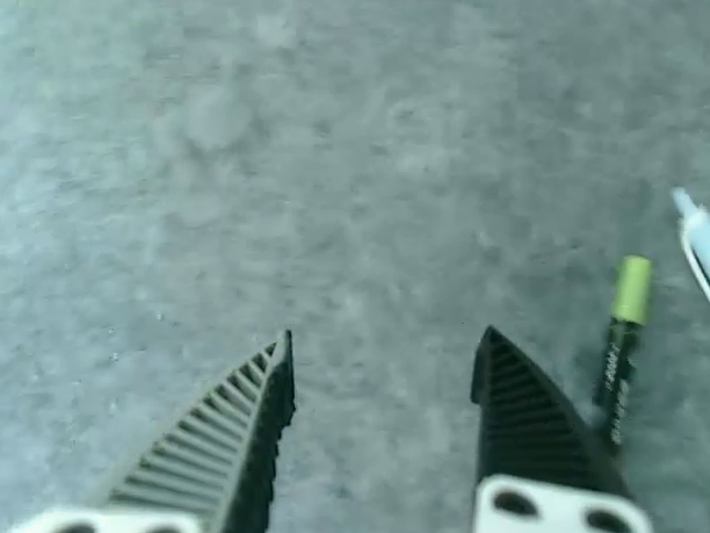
How far does point (588, 524) sit from point (157, 461), in millimetres?
Answer:
66 millimeters
Distance from camera: which is greater, point (588, 524) or point (519, 146)?
Answer:
Point (519, 146)
Depth to point (157, 461), please. Give it in millimetres.
Answer:
85 millimeters
